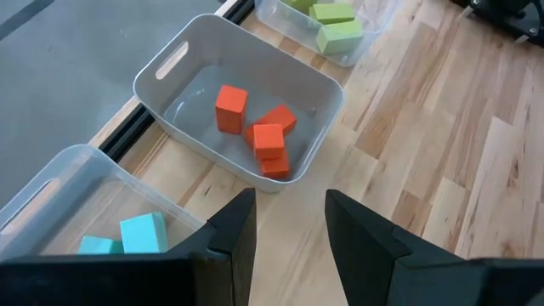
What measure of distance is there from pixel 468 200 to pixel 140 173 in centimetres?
41.9

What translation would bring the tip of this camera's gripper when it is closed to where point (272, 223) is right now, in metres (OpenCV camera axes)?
(-0.012, 0.060, 0.209)

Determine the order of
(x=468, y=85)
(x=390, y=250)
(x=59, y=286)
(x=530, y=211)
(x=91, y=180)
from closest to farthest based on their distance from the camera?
1. (x=59, y=286)
2. (x=390, y=250)
3. (x=91, y=180)
4. (x=530, y=211)
5. (x=468, y=85)

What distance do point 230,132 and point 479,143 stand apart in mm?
359

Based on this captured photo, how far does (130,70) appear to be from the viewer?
134.4cm

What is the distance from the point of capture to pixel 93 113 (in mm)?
1243

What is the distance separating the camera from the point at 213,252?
6.1 cm

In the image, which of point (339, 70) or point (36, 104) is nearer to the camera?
point (339, 70)

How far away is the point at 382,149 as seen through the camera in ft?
1.223

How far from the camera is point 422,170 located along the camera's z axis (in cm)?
36.9

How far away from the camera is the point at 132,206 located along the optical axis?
1.000 ft

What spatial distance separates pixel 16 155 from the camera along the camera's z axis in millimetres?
1137

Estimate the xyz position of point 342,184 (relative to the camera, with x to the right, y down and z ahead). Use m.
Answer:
(0.087, 0.037, 0.347)

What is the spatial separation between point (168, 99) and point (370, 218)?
1.055ft

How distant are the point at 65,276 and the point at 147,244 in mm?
241

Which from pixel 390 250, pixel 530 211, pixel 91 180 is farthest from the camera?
pixel 530 211

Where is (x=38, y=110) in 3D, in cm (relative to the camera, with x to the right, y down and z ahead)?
(-105.0, -20.3, 121.5)

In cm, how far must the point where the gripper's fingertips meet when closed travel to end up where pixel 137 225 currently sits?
20.5

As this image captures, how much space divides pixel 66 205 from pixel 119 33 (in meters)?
1.439

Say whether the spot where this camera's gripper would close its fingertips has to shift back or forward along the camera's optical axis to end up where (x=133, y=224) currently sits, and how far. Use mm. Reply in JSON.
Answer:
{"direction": "forward", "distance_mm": 145}

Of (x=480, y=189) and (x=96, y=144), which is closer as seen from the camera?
(x=96, y=144)

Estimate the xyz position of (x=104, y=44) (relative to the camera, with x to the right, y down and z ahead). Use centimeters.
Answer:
(-85.7, -56.0, 137.6)

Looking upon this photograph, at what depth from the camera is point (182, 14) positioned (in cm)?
150.0

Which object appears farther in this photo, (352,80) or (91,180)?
(352,80)

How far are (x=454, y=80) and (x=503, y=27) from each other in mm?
169

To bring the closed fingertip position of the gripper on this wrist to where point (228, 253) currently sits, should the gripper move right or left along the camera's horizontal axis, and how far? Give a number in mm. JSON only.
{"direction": "left", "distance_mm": 20}

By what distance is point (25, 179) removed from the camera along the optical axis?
1114 millimetres
